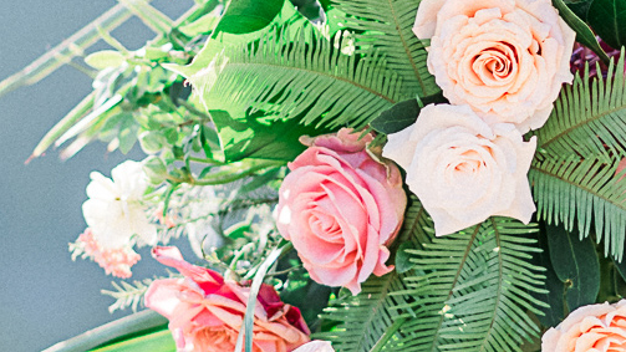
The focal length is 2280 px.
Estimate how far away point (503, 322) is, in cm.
85.6
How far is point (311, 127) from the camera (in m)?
0.883
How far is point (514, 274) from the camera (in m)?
0.860
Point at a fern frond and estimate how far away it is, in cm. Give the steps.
Location: (300, 78)
Opposite edges: (196, 74), (415, 88)
Span in pixels = √((415 - 196)² + (88 - 74)²) = 219 px
Real span ≈ 8.3 cm
Depth = focal length × real span / span in pixels = 2280 × 8.3 / 219 = 86.4 cm
